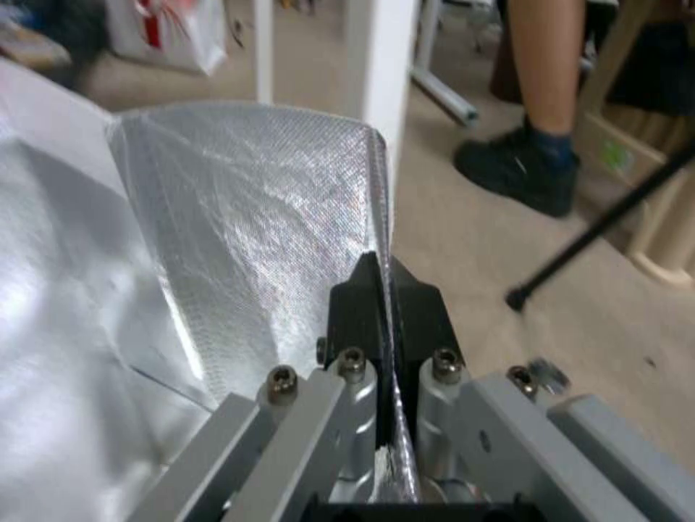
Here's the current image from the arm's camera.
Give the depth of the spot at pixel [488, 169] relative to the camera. Somewhere near 0.795 m.
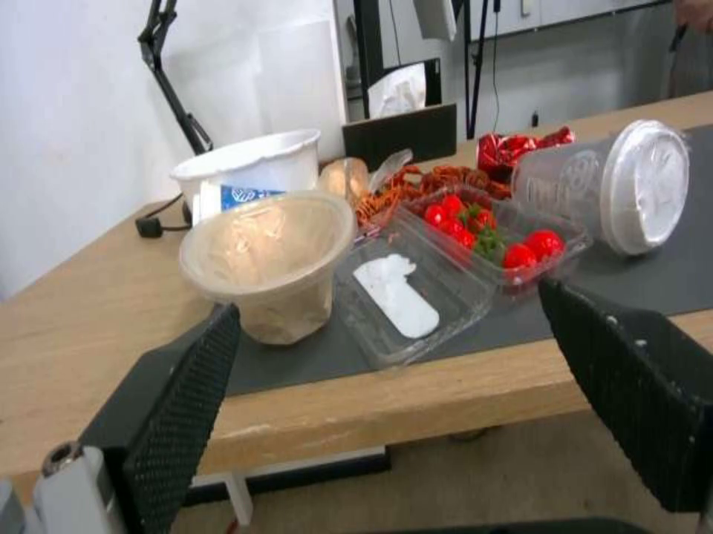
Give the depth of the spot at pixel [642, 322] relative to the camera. Somewhere near 0.084 m.
